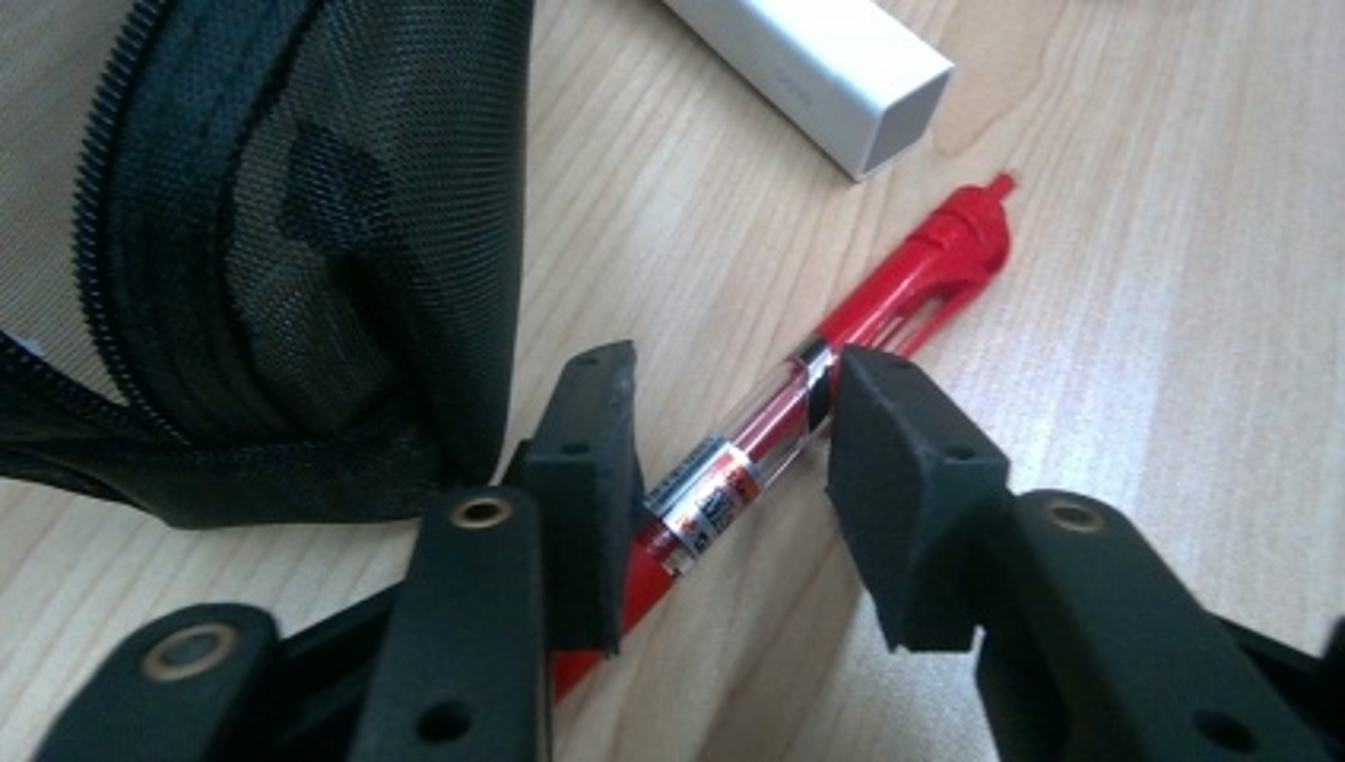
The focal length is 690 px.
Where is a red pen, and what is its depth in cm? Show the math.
Location: (937, 271)
Endpoints: (780, 365), (829, 414)
Size in pixels = sqrt((829 - 780)^2 + (414 - 365)^2) = 69 px
Real size ≈ 1.0 cm
Depth = focal length * real size / size in pixels = 690 * 1.0 / 69 = 10.0 cm
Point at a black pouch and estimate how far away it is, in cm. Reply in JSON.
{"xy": [274, 382], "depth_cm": 6.8}
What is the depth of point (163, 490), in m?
0.09
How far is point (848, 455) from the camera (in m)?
0.09
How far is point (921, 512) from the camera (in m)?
0.07
